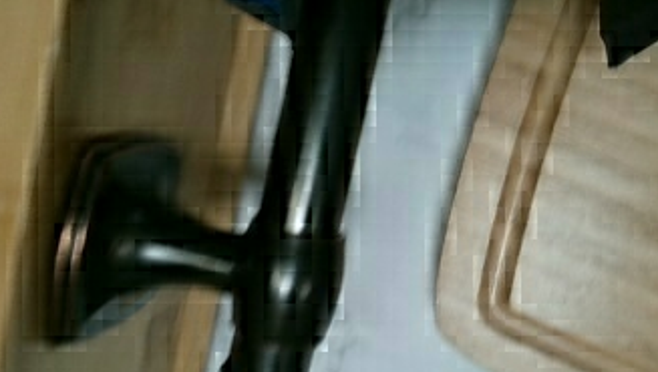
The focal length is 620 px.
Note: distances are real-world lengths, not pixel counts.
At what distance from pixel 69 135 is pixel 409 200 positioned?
0.134 m

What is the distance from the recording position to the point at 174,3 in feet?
0.543

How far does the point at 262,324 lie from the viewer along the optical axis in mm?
151

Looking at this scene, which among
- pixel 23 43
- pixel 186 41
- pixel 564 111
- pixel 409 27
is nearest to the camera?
pixel 23 43

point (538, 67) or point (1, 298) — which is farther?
point (538, 67)

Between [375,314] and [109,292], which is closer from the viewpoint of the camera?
[109,292]

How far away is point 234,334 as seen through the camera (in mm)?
157

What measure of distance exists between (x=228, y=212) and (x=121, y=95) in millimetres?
94

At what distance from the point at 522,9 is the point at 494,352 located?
0.383 feet

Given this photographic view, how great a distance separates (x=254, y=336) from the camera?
15.2 centimetres

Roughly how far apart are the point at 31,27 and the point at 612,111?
171 millimetres

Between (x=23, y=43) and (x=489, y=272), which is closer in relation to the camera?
(x=23, y=43)

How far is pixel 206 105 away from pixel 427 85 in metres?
0.082

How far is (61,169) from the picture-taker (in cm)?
13.2

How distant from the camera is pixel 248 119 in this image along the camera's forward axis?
0.766 ft

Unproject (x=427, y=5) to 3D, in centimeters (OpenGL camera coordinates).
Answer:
(3.6, 6.7, -22.7)

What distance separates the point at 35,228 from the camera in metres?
0.126

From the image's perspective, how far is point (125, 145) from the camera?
0.507ft

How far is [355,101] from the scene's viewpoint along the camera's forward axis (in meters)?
0.150

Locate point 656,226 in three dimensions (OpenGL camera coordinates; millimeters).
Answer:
(106, -13, -202)

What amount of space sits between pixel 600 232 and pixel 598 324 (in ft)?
0.101

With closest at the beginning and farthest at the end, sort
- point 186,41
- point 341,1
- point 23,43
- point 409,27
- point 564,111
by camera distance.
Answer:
point 23,43, point 341,1, point 186,41, point 564,111, point 409,27

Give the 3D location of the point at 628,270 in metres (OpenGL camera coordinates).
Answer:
(0.098, -0.028, -0.205)
